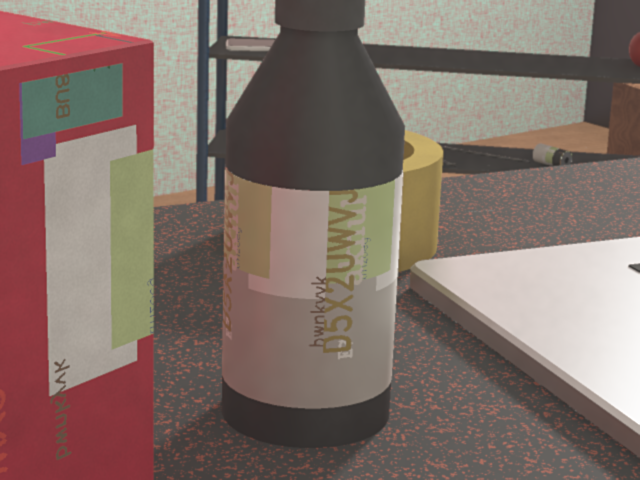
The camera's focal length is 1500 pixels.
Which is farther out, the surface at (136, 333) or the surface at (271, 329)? the surface at (271, 329)
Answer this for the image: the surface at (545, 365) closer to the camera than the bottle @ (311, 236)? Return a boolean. false
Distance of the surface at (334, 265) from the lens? approx. 49.3 cm
